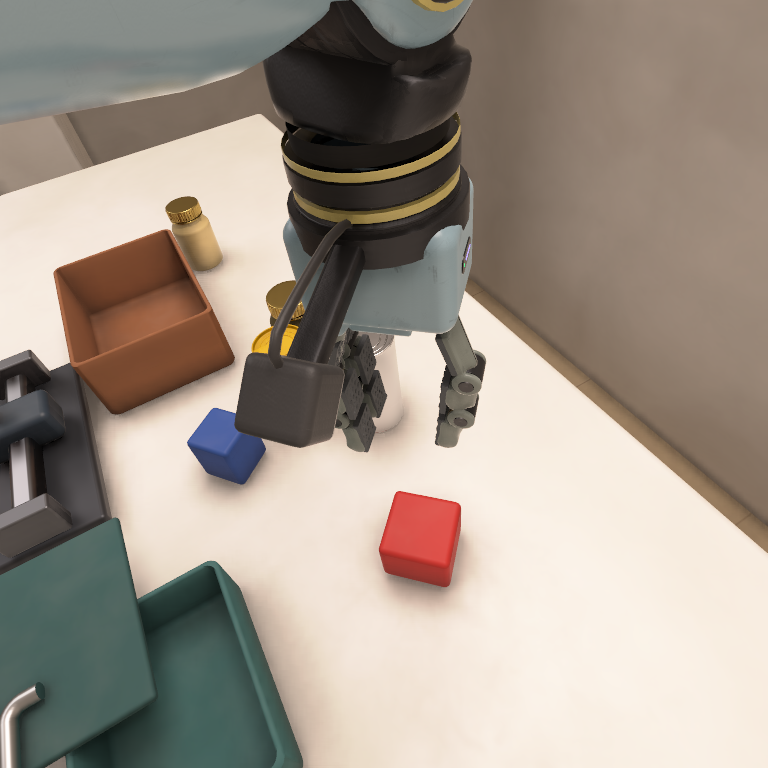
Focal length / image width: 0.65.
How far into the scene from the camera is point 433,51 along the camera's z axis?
145 mm

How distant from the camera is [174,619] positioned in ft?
1.442

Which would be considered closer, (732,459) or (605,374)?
(732,459)

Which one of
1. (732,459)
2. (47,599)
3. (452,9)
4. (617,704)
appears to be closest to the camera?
(452,9)

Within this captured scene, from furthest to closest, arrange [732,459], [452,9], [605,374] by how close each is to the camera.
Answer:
[605,374] → [732,459] → [452,9]

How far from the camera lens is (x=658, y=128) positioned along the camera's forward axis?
3.763 ft

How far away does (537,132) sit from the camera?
58.09 inches

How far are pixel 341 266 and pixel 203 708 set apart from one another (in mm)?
390

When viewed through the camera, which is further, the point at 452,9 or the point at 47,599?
the point at 47,599

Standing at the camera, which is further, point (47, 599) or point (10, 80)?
point (47, 599)

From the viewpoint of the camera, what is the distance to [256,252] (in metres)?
0.816

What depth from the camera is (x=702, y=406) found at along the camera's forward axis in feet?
4.538

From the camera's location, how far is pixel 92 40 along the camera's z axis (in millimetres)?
84

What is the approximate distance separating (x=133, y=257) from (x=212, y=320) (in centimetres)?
22.1

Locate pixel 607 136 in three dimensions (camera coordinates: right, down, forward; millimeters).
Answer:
(559, -619, 1274)

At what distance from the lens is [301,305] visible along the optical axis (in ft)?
1.841

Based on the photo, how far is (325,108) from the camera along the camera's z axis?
156 millimetres

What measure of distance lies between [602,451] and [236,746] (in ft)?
1.342

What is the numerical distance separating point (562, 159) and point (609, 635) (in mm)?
1366

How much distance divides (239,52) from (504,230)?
6.038ft

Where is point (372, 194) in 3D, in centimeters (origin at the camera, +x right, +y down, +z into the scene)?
(-0.4, -6.0, 16.1)

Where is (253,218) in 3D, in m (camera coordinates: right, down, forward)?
(-0.227, -0.288, 0.886)

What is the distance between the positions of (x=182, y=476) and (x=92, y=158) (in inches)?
113.40
